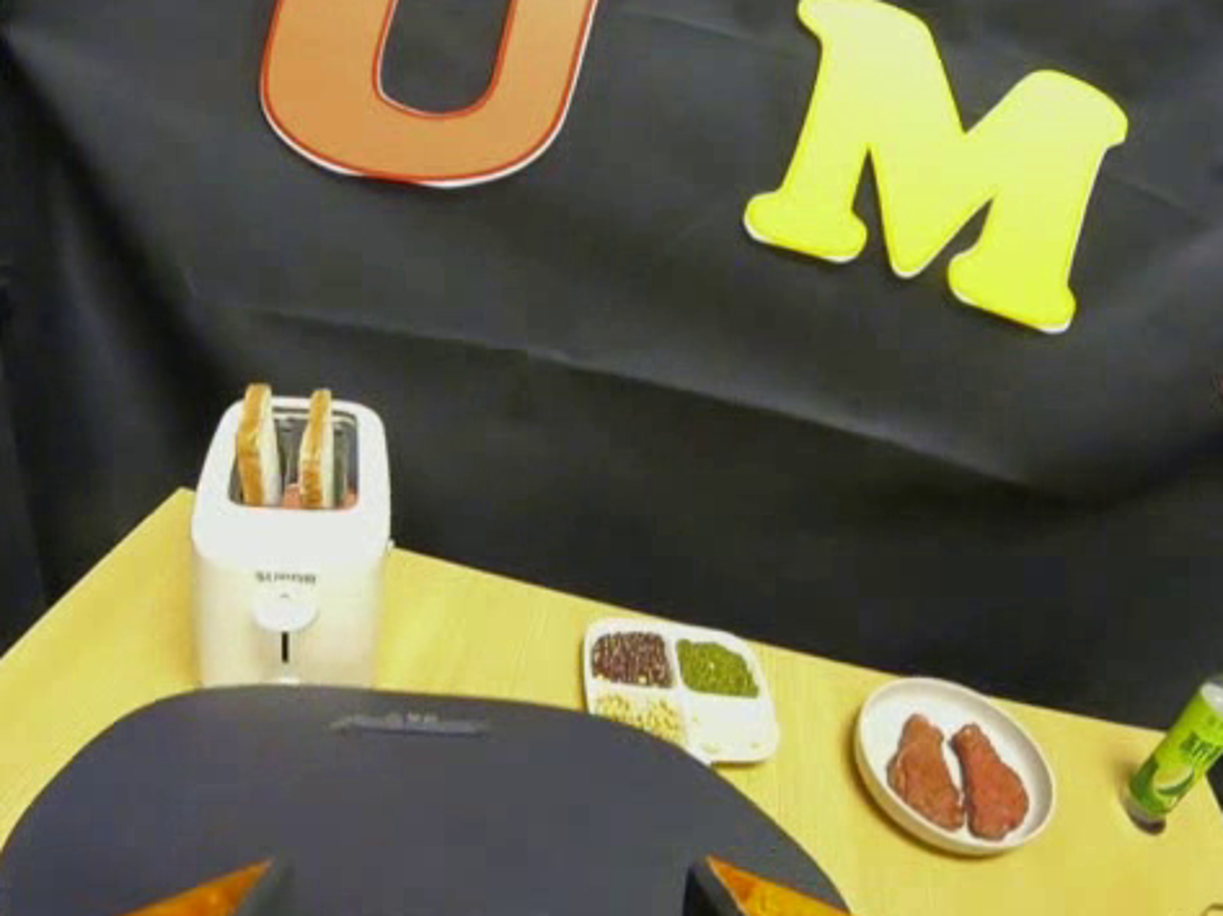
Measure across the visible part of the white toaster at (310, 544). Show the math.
Actual span ≈ 11.3 cm
Opposite edges: (195, 544), (389, 544)
Apparent span = 389 - 195 = 194 px
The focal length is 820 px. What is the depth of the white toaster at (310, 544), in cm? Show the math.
Distance = focal length * actual span / apparent span = 820 * 11.3 / 194 = 47.8 cm
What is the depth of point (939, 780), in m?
0.530
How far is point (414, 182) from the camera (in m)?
0.644
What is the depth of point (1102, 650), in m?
0.750
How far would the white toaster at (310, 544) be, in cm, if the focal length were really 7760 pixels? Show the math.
Distance = focal length * actual span / apparent span = 7760 * 11.3 / 194 = 452.0 cm
